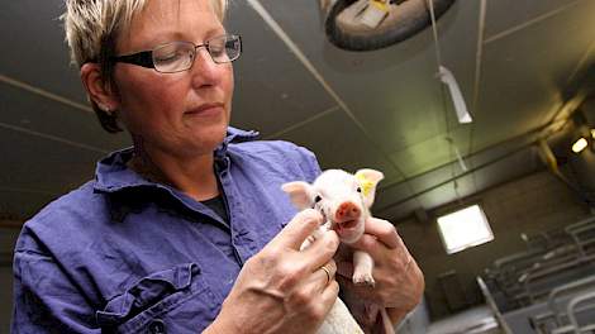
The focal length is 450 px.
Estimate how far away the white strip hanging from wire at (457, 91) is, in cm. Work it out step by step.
Edge pixels: (442, 65), (467, 123)
Physical span ≈ 38.2 cm
Span in the image = √((467 − 442)² + (123 − 65)²) = 63 px
Depth = focal length × physical span ÷ span in the image = 450 × 38.2 ÷ 63 = 272.9 cm
